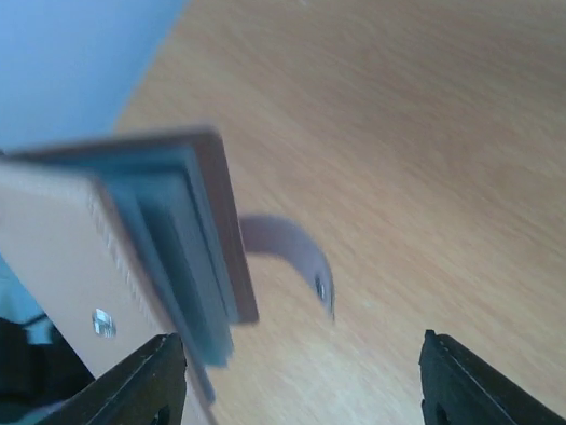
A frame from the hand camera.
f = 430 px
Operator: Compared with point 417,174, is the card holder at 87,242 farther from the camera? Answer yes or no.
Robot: no
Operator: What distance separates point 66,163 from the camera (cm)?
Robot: 12.3 cm
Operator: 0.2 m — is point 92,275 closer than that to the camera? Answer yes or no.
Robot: yes
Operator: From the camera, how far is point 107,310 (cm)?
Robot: 12.8 cm
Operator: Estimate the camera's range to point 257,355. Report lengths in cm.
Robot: 37.7 cm
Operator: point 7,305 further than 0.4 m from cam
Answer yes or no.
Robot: yes
